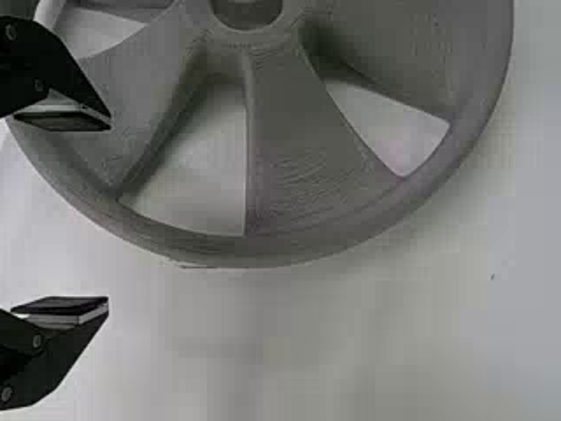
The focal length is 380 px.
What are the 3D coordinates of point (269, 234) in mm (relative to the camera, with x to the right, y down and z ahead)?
(-6, 13, 208)

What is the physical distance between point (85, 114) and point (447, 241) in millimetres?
205

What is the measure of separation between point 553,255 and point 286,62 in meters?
0.196

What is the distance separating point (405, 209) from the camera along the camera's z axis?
0.195 meters

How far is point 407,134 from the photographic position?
9.45 inches

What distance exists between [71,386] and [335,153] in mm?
209

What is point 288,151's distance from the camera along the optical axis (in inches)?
8.62

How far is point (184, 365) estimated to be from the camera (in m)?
0.221

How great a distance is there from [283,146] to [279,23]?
0.066 m

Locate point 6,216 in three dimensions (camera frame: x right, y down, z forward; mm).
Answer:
(-177, 4, 237)

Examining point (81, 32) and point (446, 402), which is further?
point (81, 32)

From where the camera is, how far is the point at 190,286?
0.228 m

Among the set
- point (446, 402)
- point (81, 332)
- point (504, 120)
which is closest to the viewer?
point (81, 332)

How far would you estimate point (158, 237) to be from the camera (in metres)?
0.185

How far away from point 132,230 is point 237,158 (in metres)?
0.080

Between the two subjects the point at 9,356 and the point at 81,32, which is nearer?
the point at 9,356

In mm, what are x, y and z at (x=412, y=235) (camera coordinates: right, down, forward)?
(81, 16, 233)

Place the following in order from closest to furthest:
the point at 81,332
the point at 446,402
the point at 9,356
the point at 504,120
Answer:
the point at 9,356 < the point at 81,332 < the point at 446,402 < the point at 504,120

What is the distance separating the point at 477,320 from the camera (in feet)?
0.735

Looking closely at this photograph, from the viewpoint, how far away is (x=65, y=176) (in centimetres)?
19.3

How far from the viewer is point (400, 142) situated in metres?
0.239

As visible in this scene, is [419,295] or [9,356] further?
[419,295]

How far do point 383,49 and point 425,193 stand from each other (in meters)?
0.093
